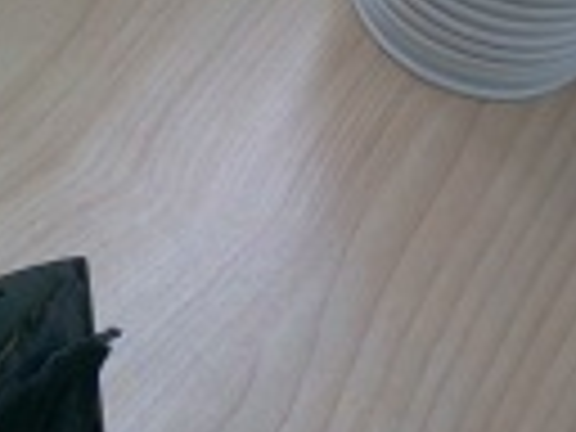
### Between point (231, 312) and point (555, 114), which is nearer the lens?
The nearer one is point (231, 312).

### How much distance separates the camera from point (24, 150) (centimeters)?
Roughly 22.8 cm.

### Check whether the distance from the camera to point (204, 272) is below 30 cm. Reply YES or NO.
YES

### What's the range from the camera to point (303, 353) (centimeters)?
About 21.1 cm from the camera.

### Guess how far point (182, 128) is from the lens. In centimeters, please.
Around 23.5 cm.

